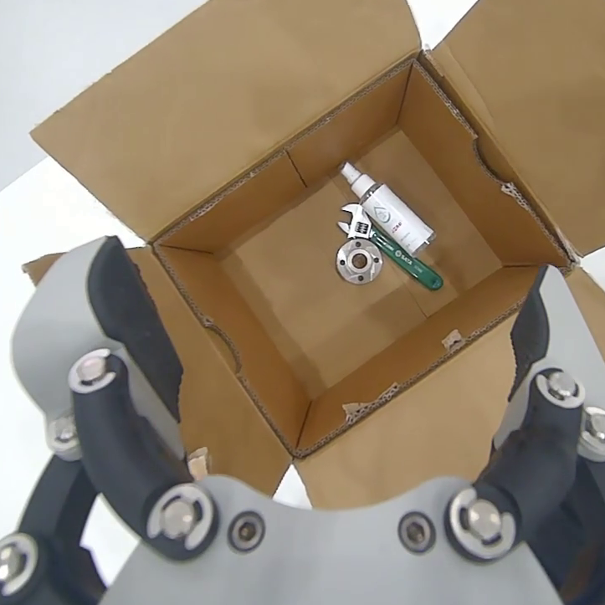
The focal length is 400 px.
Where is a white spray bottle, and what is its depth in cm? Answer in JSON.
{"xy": [388, 215], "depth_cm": 48.8}
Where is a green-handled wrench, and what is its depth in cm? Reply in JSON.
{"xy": [401, 257], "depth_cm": 50.4}
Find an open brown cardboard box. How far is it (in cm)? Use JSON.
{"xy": [468, 197], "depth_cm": 48.1}
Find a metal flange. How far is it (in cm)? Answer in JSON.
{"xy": [359, 264], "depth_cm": 51.7}
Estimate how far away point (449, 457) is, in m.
0.33
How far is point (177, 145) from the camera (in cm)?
33.1
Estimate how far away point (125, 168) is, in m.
0.33
